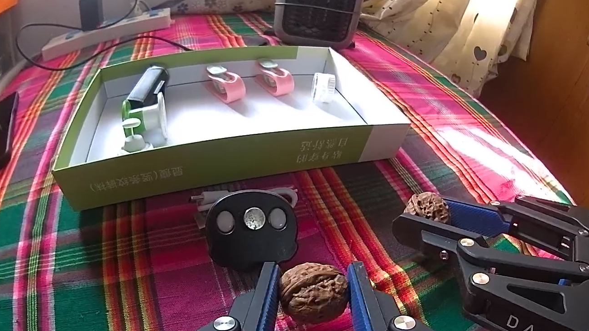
In the horizontal range covered by the power strip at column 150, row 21 and the black round gadget, is the power strip at the left or right end?
Options: right | left
=> left
Picture this frame reflected across its horizontal center line. On which side of the power strip, left or right, does the black round gadget land?
Options: left | right
=> right
Suppose the image is mirrored top-to-bottom; is the power strip then positioned higher in it than the black round gadget?
Options: no | yes
=> no
If rows were numbered upward starting from the bottom edge, which of the power strip or the black round gadget would be in a lower-numbered row?
Options: the black round gadget | the power strip
=> the black round gadget
If this photo were converted to a disparity image with closer points shown lighter, which would be lighter, the black round gadget or the power strip?
Options: the power strip | the black round gadget
=> the black round gadget
